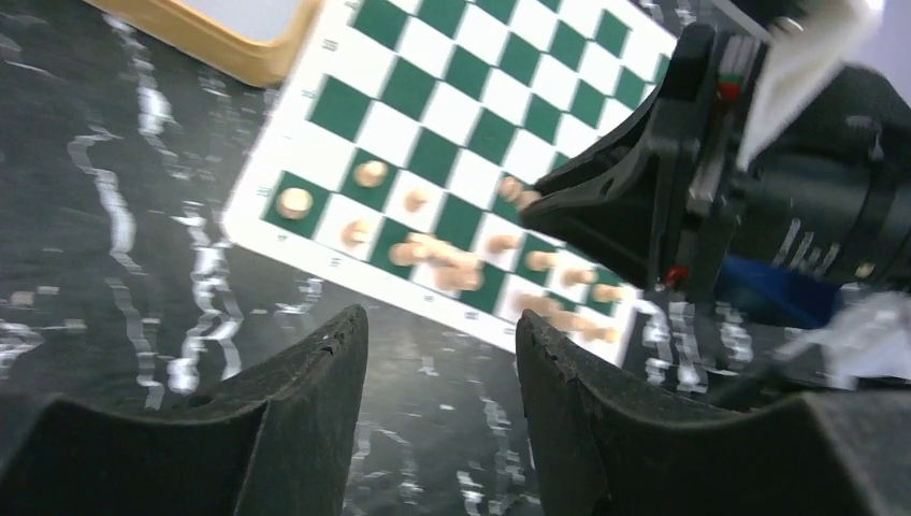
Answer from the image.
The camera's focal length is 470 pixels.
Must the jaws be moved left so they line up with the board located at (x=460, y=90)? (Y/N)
N
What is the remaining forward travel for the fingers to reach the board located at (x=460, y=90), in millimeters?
about 247 millimeters
